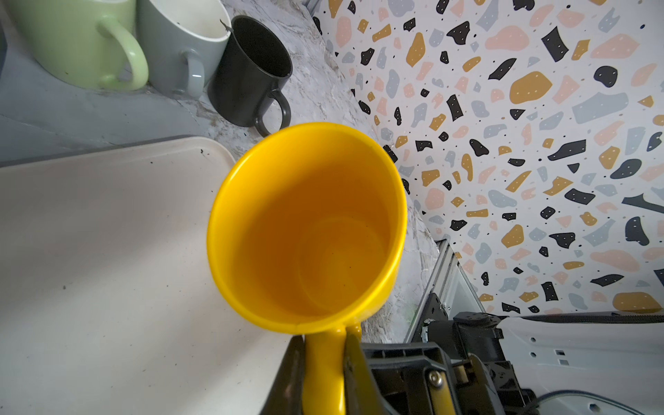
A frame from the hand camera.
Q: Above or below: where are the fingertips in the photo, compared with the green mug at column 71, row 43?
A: The fingertips appear below the green mug at column 71, row 43 in the photo.
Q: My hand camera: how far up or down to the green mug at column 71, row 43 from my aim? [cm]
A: Offset is 12 centimeters up.
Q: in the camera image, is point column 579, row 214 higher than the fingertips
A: Yes.
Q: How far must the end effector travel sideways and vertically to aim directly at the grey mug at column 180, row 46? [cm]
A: The offset is 14 centimeters left and 13 centimeters up.
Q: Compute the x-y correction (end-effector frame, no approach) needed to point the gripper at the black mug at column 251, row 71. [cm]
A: Jog 9 centimeters left and 11 centimeters up.
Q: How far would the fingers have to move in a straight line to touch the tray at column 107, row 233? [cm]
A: I'd put it at 23 centimeters.
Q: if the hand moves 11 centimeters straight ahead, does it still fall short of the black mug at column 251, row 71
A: yes
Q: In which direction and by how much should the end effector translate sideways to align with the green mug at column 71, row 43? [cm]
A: For the green mug at column 71, row 43: 20 centimeters left.
